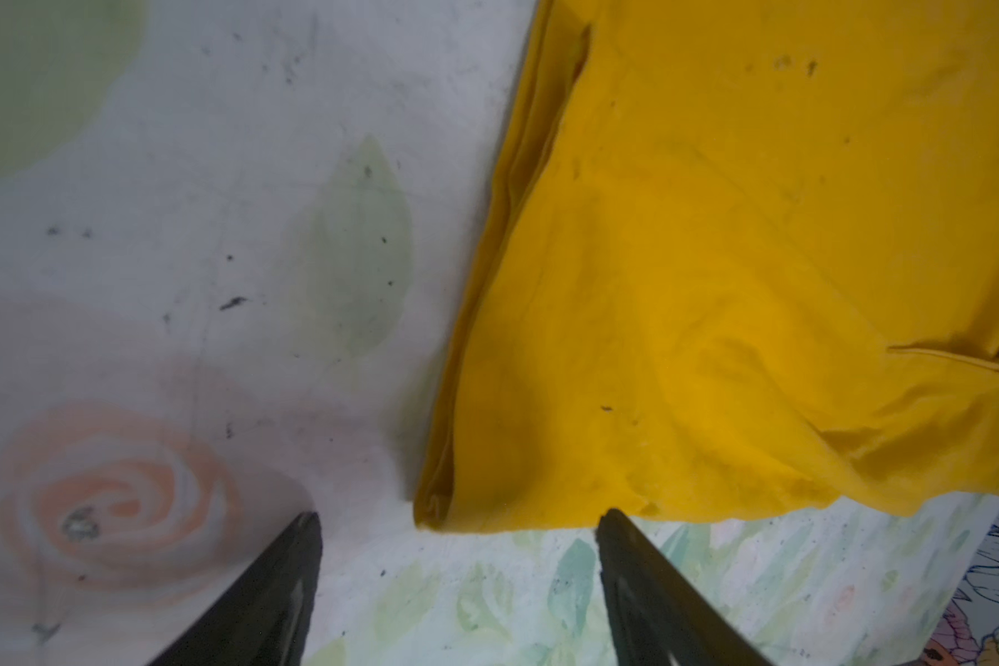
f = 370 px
the yellow cloth @ (733, 321) up/down offset (gripper frame) = 1.1 in up
the yellow cloth @ (733, 321) L/R = right
the yellow cloth @ (733, 321) depth (from camera) = 5.3 in
